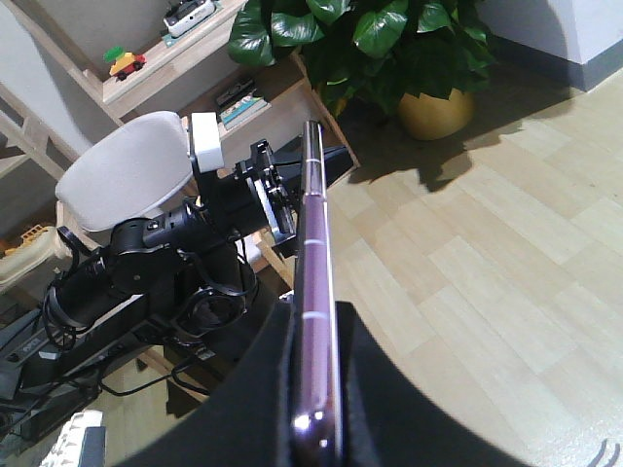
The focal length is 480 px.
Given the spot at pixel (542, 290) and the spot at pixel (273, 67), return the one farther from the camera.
spot at pixel (273, 67)
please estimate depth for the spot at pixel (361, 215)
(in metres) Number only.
1.83
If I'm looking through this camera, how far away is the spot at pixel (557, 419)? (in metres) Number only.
1.10
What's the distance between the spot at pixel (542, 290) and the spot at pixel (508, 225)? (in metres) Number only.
0.26
